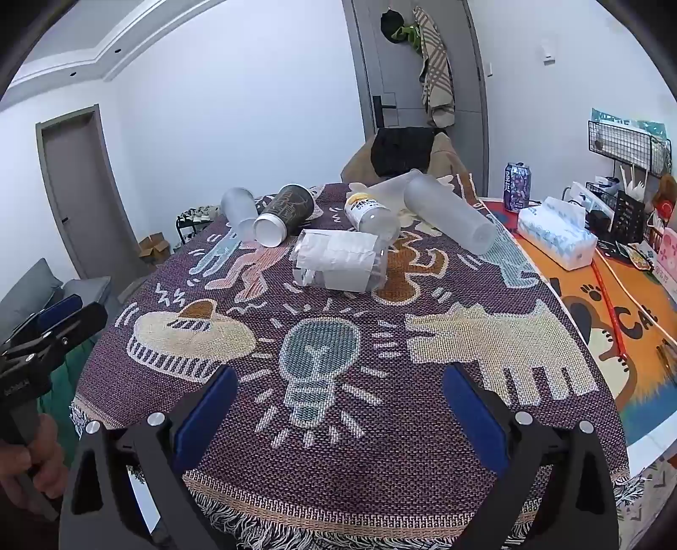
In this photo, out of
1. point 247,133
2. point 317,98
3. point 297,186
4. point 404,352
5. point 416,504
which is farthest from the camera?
point 247,133

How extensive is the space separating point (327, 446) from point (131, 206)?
3.069 m

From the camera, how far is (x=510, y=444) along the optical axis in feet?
0.180

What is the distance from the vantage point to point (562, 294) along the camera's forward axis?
256mm

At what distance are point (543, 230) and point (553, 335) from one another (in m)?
0.220

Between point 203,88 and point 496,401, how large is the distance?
93.08 inches

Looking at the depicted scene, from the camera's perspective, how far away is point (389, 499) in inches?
5.06

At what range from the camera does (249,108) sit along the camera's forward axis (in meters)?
1.499

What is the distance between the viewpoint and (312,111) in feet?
4.913

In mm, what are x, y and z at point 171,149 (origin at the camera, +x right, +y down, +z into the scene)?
(-1467, -1234, 1693)

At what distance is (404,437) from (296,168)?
1928 mm

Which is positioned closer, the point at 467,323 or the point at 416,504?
the point at 416,504

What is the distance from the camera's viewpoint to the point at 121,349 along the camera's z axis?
271 millimetres

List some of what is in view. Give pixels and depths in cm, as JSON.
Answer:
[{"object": "tissue box", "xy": [557, 239], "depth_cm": 29.3}, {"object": "yellow-labelled cup", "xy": [370, 213], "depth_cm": 37.4}, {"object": "drink can", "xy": [516, 186], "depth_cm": 43.6}]

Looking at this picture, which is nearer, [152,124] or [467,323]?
[467,323]

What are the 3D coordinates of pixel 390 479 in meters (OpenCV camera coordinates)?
(0.035, 0.129, 0.140)

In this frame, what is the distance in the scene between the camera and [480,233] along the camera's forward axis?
1.064ft

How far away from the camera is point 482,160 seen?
1.504 metres
